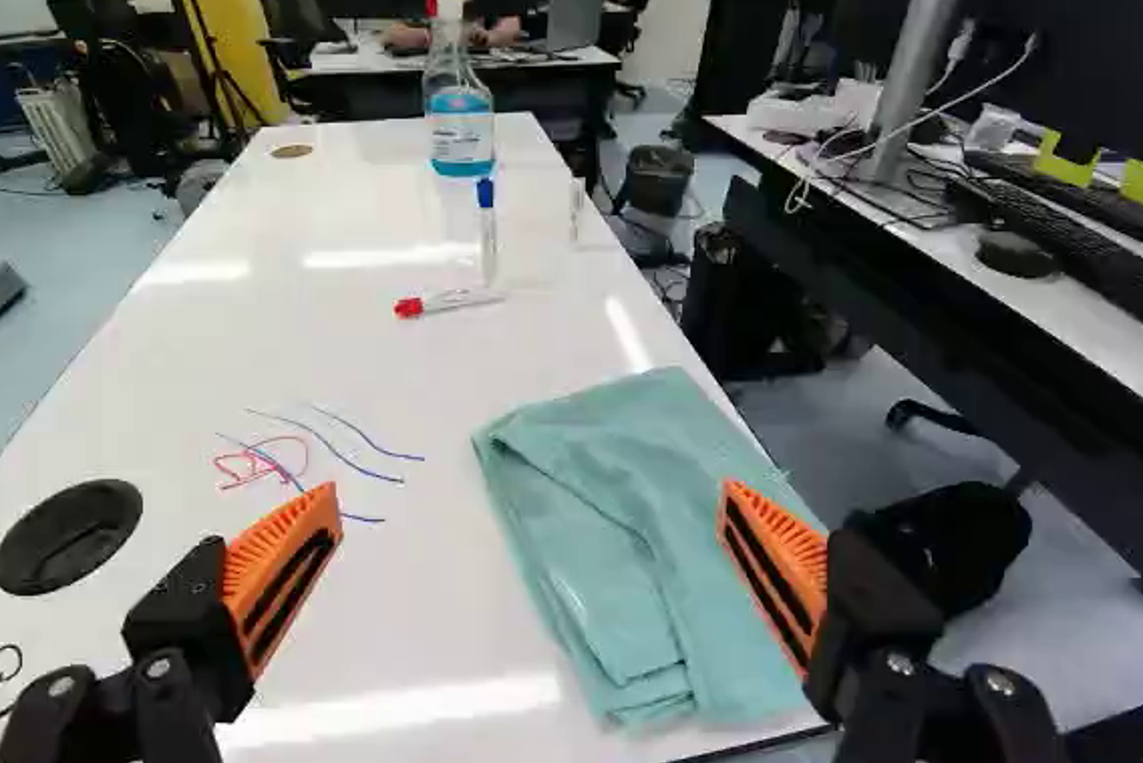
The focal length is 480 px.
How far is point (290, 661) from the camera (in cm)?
26.9
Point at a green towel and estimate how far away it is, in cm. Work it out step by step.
Position in the image: (638, 540)
Edges: (600, 385), (748, 722)
Apparent span = sqrt((748 - 600)**2 + (722 - 385)**2) = 368 px
Actual span ~ 23.9 cm
Depth = focal length * actual span / apparent span = 480 * 23.9 / 368 = 31.2 cm
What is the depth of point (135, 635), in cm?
10.3
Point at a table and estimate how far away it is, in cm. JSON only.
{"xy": [405, 629], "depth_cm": 28.2}
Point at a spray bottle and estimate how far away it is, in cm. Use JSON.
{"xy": [459, 119], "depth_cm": 76.1}
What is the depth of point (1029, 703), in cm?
9.2
